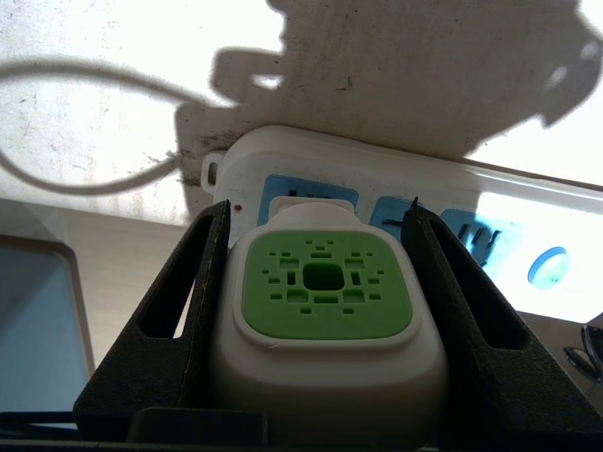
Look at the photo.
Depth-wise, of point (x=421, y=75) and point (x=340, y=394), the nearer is point (x=340, y=394).
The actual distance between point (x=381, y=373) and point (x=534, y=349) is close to 2.7cm.
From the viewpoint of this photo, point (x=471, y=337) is 7.5cm away.
